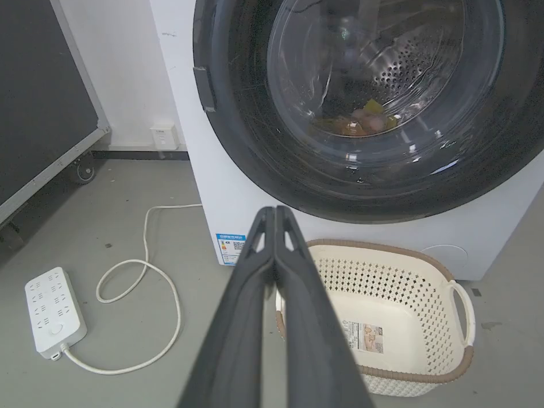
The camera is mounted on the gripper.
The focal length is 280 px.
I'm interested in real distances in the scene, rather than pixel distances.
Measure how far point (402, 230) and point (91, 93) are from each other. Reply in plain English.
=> The 3D distance between point (402, 230) and point (91, 93) comes to 1168mm.
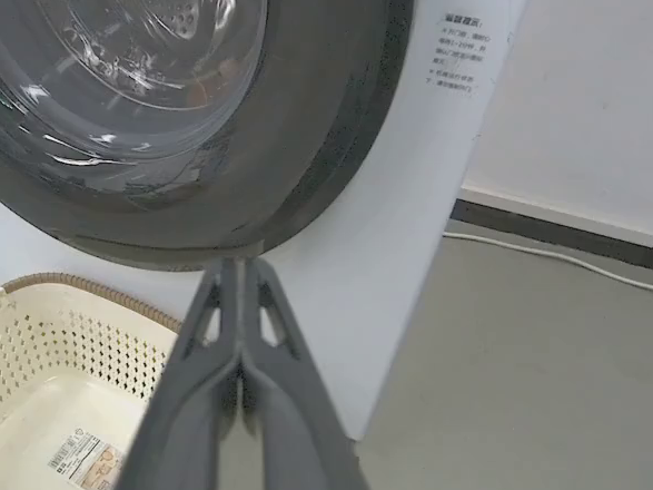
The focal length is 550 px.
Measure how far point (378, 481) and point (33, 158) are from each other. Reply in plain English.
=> The 3D distance between point (378, 481) and point (33, 158) comes to 510mm.
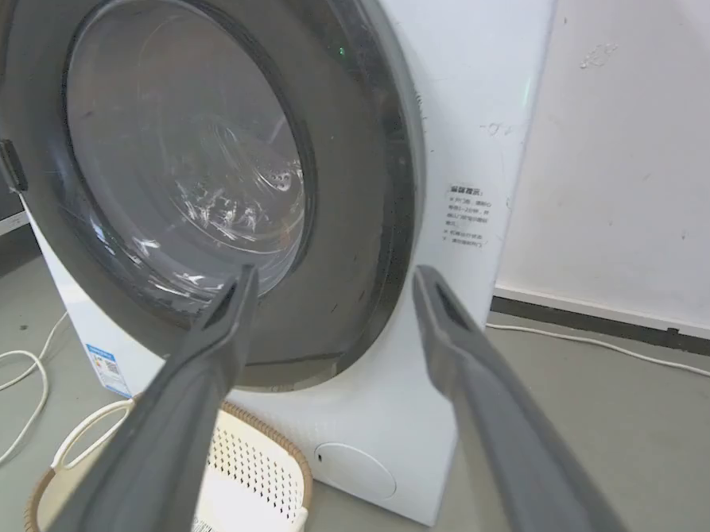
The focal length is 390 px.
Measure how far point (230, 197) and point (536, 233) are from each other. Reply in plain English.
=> The 3D distance between point (230, 197) and point (536, 233) comes to 665mm.
